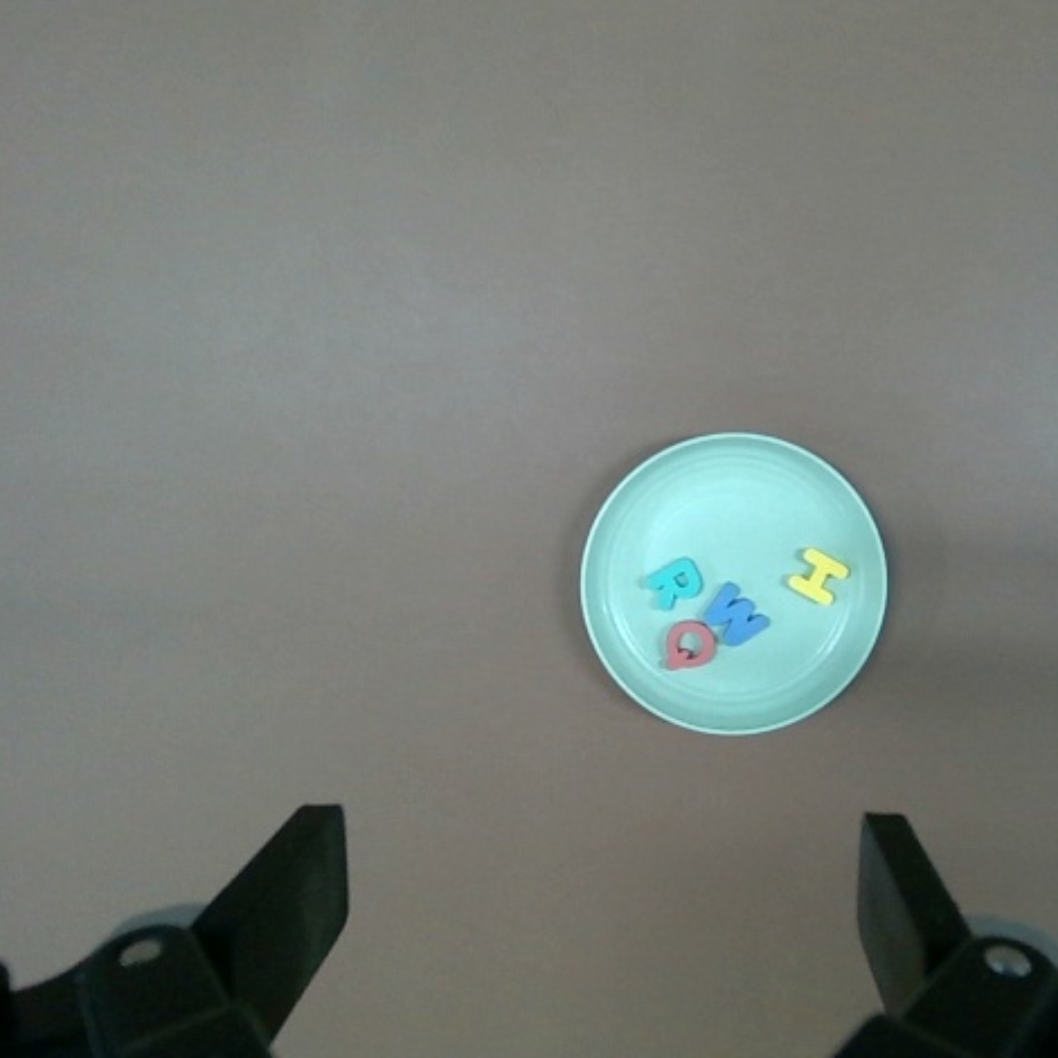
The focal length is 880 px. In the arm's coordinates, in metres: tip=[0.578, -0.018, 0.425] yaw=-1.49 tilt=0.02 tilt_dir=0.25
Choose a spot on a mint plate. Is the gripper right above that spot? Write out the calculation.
Mint plate: at (732, 487)
Going straight down, the gripper lands at: (647, 576)
Error right in the image ~ 0.058 m
Error up in the image ~ 0.059 m
Image right, in the arm's axes = (cos(yaw), sin(yaw)) = (cos(-1.49), sin(-1.49)) = (0.081, -0.997)
Image up, in the arm's axes = (-sin(yaw), cos(yaw)) = (0.997, 0.081)
Move = error right * image right + error up * image up = 0.058 * (0.081, -0.997) + 0.059 * (0.997, 0.081) = (0.064, -0.053) m
New position = tip + move = (0.578, -0.018) + (0.064, -0.053) = (0.642, -0.071) m
Distance to move = sqrt(0.064**2 + (-0.053)**2) = 0.083 m
Lined up (within 0.02 m)? 0.083 >= 0.02, so no
